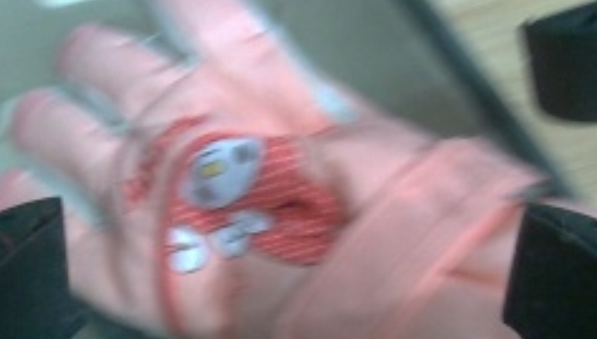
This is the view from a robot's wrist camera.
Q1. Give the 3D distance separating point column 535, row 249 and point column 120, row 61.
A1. roughly 5.2 inches

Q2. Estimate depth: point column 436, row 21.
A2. Its depth is about 9.0 inches.

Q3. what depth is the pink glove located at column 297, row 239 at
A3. Approximately 5.6 inches.

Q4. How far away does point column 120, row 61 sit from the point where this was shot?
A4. Looks like 6.6 inches.

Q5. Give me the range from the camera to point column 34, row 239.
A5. The depth is 3.0 inches.

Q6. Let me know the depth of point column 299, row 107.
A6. Approximately 6.2 inches.

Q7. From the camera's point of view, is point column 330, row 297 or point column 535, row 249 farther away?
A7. The more distant is point column 330, row 297.

